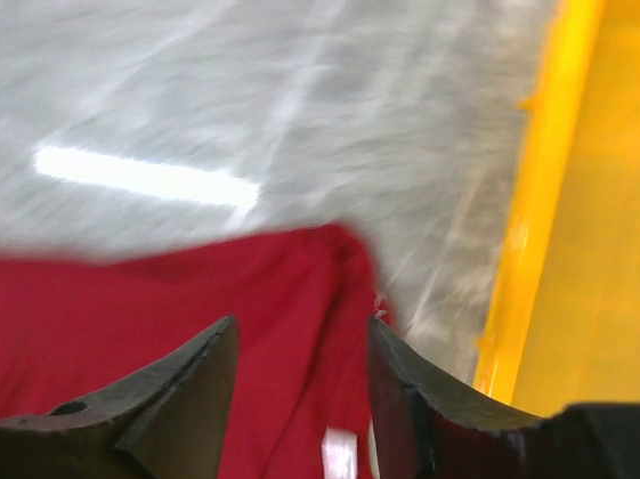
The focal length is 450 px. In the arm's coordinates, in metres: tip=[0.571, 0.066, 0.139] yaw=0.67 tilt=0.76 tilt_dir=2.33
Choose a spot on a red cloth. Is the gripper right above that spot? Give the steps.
Red cloth: at (39, 333)
Where the gripper would land: (324, 281)
Error right in the image ≈ -0.171 m
Error up in the image ≈ -0.034 m
Image right, in the arm's axes = (cos(yaw), sin(yaw)) = (cos(0.67), sin(0.67)) = (0.784, 0.621)
Image up, in the arm's axes = (-sin(yaw), cos(yaw)) = (-0.621, 0.784)
Move = error right * image right + error up * image up = -0.171 * (0.784, 0.621) + (-0.034) * (-0.621, 0.784) = (-0.113, -0.133) m
Goal = tip + move = (0.571, 0.066) + (-0.113, -0.133) = (0.458, -0.067) m
Length of the move = sqrt((-0.113)^2 + (-0.133)^2) = 0.175 m
Lined up (within 0.02 m)? 0.175 >= 0.02, so no
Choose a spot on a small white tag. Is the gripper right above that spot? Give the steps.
Small white tag: at (338, 444)
Where the gripper would land: (324, 281)
Error right in the image ≈ 0.009 m
Error up in the image ≈ -0.099 m
Image right, in the arm's axes = (cos(yaw), sin(yaw)) = (cos(0.67), sin(0.67)) = (0.784, 0.621)
Image up, in the arm's axes = (-sin(yaw), cos(yaw)) = (-0.621, 0.784)
Move = error right * image right + error up * image up = 0.009 * (0.784, 0.621) + (-0.099) * (-0.621, 0.784) = (0.069, -0.072) m
Goal = tip + move = (0.571, 0.066) + (0.069, -0.072) = (0.640, -0.006) m
Length of the move = sqrt(0.069^2 + (-0.072)^2) = 0.100 m
Lined up (within 0.02 m)? 0.100 >= 0.02, so no
